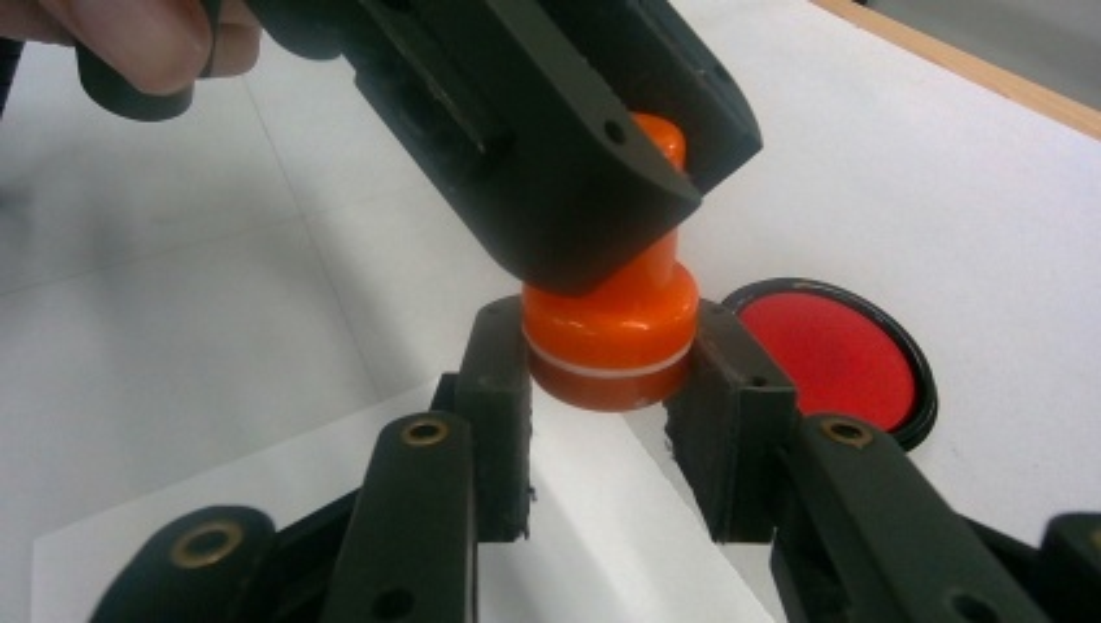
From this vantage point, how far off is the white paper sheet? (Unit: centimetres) 14.4
